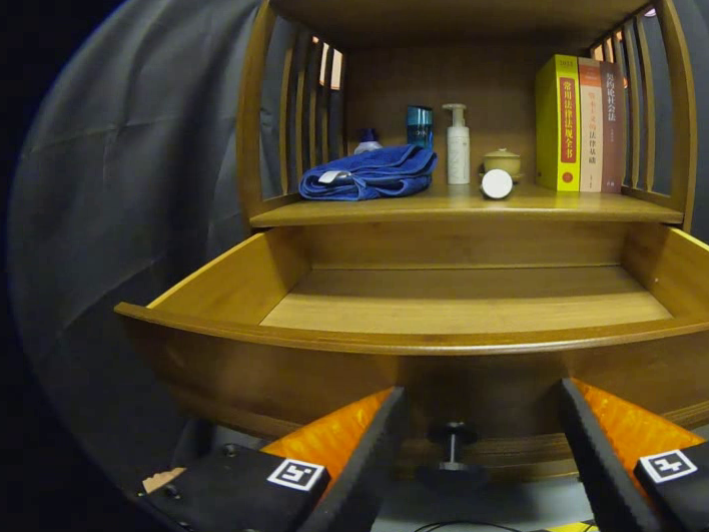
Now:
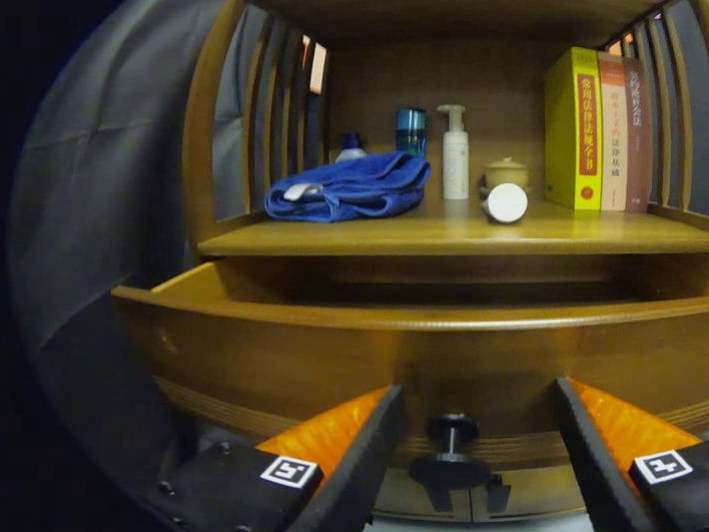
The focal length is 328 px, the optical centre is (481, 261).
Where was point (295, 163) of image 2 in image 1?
[321, 153]
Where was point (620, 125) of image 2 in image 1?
[596, 120]
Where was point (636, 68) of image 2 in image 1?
[612, 71]
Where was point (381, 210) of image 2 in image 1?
[398, 191]
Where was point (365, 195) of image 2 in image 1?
[385, 179]
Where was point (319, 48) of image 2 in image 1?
[337, 53]
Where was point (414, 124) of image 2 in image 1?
[422, 120]
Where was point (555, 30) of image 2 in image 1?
[544, 35]
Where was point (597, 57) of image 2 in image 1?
[577, 62]
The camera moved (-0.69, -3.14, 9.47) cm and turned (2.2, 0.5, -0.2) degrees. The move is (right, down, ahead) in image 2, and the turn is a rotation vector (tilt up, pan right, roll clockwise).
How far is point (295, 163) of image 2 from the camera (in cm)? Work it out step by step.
Same point in image 1: (321, 153)
Lens distortion: too large to triangulate
Depth by eye ≈ 44.4 cm
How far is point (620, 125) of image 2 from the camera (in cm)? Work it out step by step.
Same point in image 1: (596, 120)
Lens distortion: too large to triangulate
Depth by eye ≈ 39.9 cm
